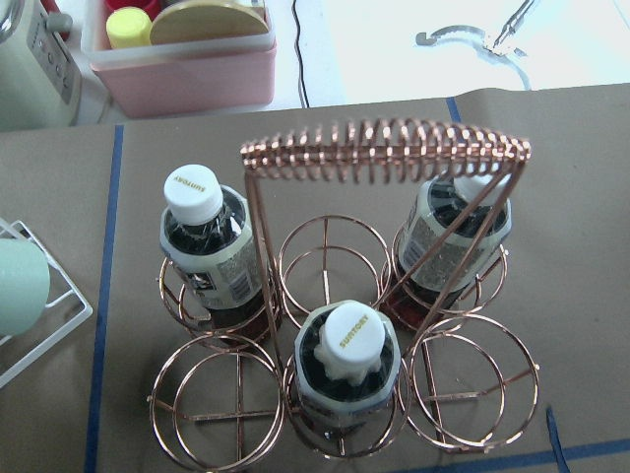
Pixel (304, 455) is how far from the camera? 391 mm, roughly.
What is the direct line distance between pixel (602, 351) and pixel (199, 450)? I get 382 mm.
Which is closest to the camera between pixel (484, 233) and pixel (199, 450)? Pixel (484, 233), I think.
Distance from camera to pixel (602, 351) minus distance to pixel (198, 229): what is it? Estimated 162 mm.
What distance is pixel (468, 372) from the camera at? Around 424 mm.
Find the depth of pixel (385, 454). Roughly 393 mm from the viewpoint.
